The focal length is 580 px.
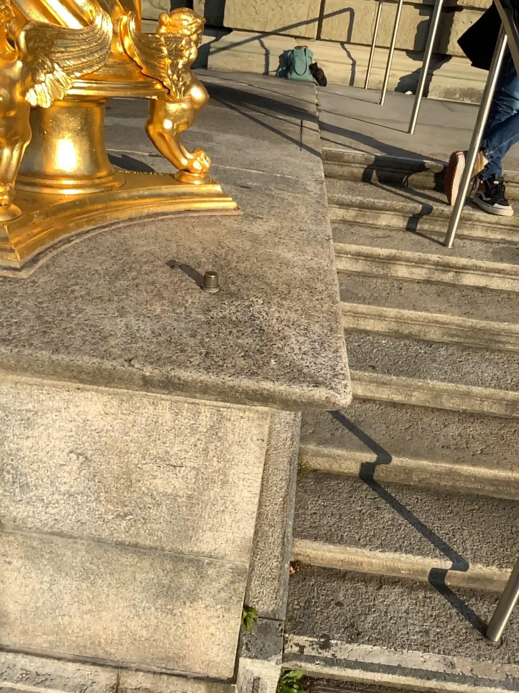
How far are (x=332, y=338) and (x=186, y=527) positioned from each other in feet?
1.73

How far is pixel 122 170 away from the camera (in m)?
1.60

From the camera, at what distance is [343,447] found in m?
2.05

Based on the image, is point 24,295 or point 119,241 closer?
point 24,295

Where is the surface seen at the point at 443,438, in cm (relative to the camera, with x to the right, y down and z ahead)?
(67, 36, 209)

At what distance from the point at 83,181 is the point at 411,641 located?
1534 mm

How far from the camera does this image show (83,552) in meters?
1.28

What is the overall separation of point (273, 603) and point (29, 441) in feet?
2.90

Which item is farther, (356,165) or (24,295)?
(356,165)

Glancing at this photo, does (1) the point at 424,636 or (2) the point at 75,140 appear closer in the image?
(2) the point at 75,140

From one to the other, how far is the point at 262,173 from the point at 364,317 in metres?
0.73

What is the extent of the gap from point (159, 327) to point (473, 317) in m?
1.80

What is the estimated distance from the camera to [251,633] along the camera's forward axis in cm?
153

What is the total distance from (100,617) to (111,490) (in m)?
0.41

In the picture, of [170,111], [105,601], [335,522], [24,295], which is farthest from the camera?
[335,522]

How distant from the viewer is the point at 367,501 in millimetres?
1947

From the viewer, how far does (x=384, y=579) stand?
1834 mm

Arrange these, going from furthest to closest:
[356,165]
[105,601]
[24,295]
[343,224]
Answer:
[356,165] → [343,224] → [105,601] → [24,295]

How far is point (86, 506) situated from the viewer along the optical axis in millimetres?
1216

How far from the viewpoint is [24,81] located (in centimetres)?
112

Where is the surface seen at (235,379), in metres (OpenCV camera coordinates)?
(-0.04, 0.06, 0.91)

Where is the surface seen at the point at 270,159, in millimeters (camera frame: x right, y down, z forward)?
(48, -733, 2363)

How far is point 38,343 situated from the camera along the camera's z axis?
925mm
